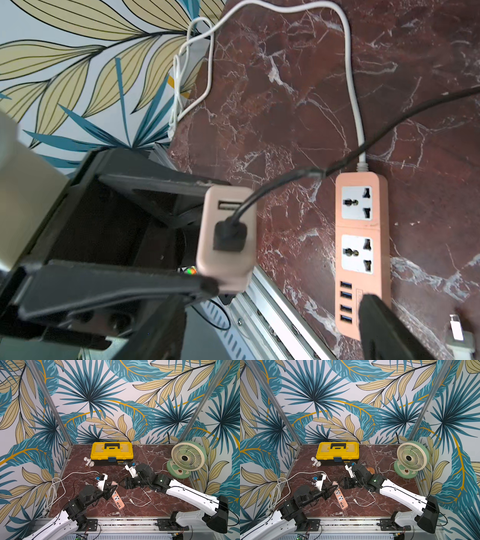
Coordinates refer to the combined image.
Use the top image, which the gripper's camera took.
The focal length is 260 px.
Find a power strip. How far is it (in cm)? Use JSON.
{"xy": [361, 230], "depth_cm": 27.5}
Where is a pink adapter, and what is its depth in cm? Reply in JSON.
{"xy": [227, 263], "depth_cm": 11.1}
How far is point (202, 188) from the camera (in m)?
0.14
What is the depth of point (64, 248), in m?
0.13
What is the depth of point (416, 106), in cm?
28.8
